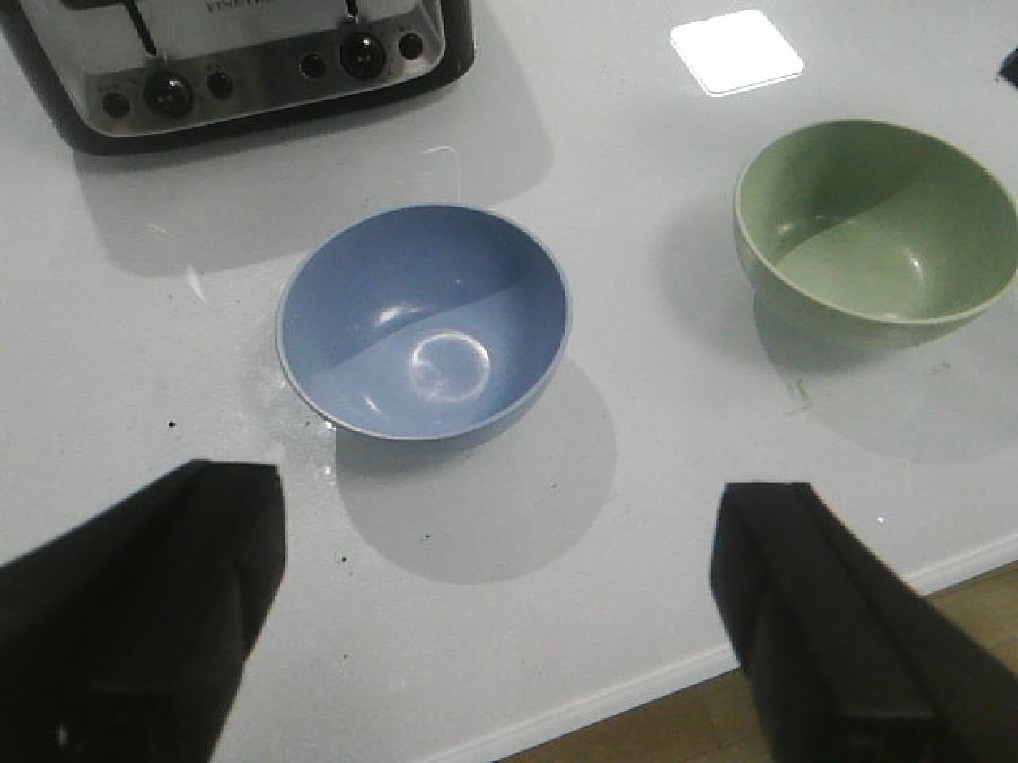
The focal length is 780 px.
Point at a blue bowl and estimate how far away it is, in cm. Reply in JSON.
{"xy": [425, 323], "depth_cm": 41.3}
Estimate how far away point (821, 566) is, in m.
0.089
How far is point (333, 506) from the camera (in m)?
0.364
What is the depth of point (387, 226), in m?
0.393
